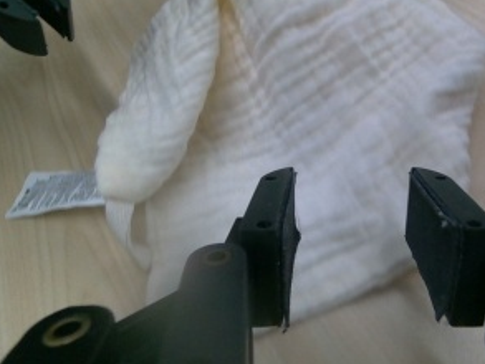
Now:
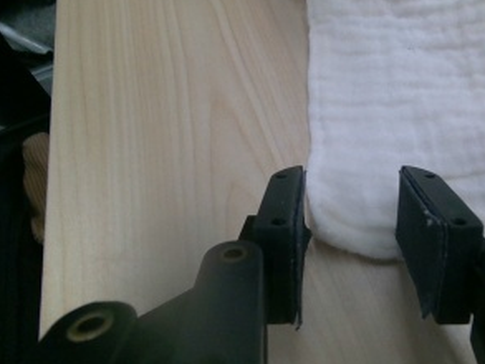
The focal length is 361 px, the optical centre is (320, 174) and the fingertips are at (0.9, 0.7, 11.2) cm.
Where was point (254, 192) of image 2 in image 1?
[102, 296]
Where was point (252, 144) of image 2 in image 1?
[99, 255]
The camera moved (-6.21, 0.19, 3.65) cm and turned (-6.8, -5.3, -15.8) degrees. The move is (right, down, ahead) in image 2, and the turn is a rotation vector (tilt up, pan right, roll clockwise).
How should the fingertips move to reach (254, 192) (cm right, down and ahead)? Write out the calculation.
Same point in image 1: (102, 296)
Lens distortion: small
Corrected for the turn = (102, 296) rotated by (6.8, 5.3, 15.8) degrees = (132, 191)
Shift in x = 132 - 254 = -122 px
Pixels from centre = 132 - 320 = -188 px
Depth = (focal length × move right - pixels from centre × move ahead) / shift = (361 × (-6.21) - (-188) × 3.65) / (-122) = (-2241.81 - (-686.2)) / (-122) = -1555.61 / (-122) = 12.8 cm
Right of the camera = (x - centre x) × depth / focal length = (254 - 320) × 12.8 / 361 = -2.3 cm
Down from the camera = (y - centre y) × depth / focal length = (192 - 174) × 12.8 / 361 = 0.6 cm
Offset = (right, down, depth) - fingertips = (-2.3, 0.6, 12.8) - (0.9, 0.7, 11.2) = (-3.2, -0.1, 1.6) cm
Would the fingertips close on that exact spot? maybe
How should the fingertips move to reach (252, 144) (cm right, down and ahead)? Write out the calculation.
Same point in image 1: (99, 255)
Lens distortion: small
Corrected for the turn = (99, 255) rotated by (6.8, 5.3, 15.8) degrees = (137, 154)
Shift in x = 137 - 252 = -115 px
Pixels from centre = 137 - 320 = -183 px
Depth = (focal length × move right - pixels from centre × move ahead) / shift = (361 × (-6.21) - (-183) × 3.65) / (-115) = (-2241.81 - (-667.95)) / (-115) = -1573.86 / (-115) = 13.7 cm
Right of the camera = (x - centre x) × depth / focal length = (252 - 320) × 13.7 / 361 = -2.6 cm
Down from the camera = (y - centre y) × depth / focal length = (144 - 174) × 13.7 / 361 = -1.1 cm
Offset = (right, down, depth) - fingertips = (-2.6, -1.1, 13.7) - (0.9, 0.7, 11.2) = (-3.5, -1.8, 2.5) cm
Would the fingertips close on that exact spot? no
